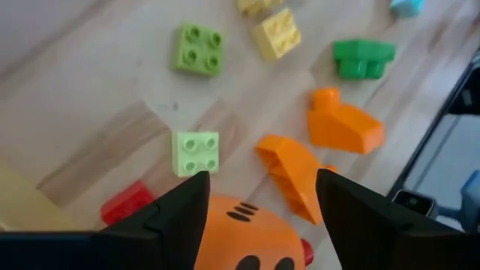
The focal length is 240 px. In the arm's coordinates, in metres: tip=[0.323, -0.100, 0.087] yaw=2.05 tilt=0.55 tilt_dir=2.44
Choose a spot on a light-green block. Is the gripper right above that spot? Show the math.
Light-green block: pixel (196, 153)
Going straight down, the gripper lands at: (201, 149)
Gap right in the image ≈ -0.004 m
Gap up in the image ≈ -0.001 m
Image right, in the arm's axes = (cos(yaw), sin(yaw)) = (cos(2.05), sin(2.05)) = (-0.461, 0.887)
Image up, in the arm's axes = (-sin(yaw), cos(yaw)) = (-0.887, -0.461)
Move = gap right × image right + gap up × image up = -0.004 × (-0.461, 0.887) + (-0.001) × (-0.887, -0.461) = (0.003, -0.003) m
Goal = tip + move = (0.323, -0.100) + (0.003, -0.003) = (0.326, -0.103) m
Length of the move = √(0.003² + (-0.003)²) = 0.004 m
Lined up (within 0.02 m)? 0.004 < 0.02, so yes
